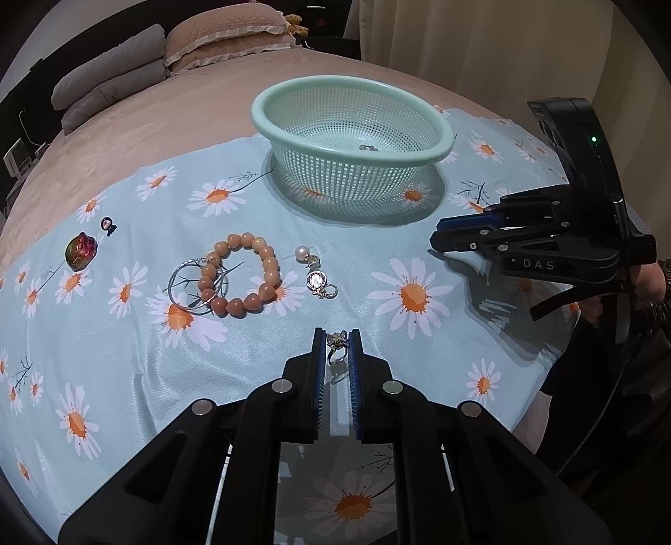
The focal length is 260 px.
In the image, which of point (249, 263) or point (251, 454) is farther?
point (249, 263)

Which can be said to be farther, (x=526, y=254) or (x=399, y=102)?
(x=399, y=102)

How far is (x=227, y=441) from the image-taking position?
0.211 feet

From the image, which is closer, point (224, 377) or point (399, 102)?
point (224, 377)

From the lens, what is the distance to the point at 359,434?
7.1cm

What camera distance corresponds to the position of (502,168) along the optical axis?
31.4 centimetres

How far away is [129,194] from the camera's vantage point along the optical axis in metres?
0.24

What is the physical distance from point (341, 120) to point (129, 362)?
1.220 ft

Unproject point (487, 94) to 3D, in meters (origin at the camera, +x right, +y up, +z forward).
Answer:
(0.709, 0.823, 0.820)

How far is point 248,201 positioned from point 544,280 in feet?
0.83

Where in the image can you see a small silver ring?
(336, 349)

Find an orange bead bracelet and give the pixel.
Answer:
(239, 275)

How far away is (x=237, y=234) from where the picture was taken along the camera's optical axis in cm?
20.5

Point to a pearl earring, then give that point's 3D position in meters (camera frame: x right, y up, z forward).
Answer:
(302,254), at (-0.024, 0.014, 0.199)

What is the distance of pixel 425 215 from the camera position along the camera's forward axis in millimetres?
242

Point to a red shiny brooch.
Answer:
(80, 252)

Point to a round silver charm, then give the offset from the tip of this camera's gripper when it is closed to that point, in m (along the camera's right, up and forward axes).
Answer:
(317, 281), offset (-0.012, 0.028, 0.061)

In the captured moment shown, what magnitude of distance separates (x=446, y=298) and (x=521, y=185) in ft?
0.85

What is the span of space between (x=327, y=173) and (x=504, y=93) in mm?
1170

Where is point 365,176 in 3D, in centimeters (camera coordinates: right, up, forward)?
(2.6, 7.9, 20.0)

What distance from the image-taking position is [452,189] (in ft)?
0.88

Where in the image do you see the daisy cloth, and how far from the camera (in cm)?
(419,344), 17.0 cm

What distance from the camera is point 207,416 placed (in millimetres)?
62
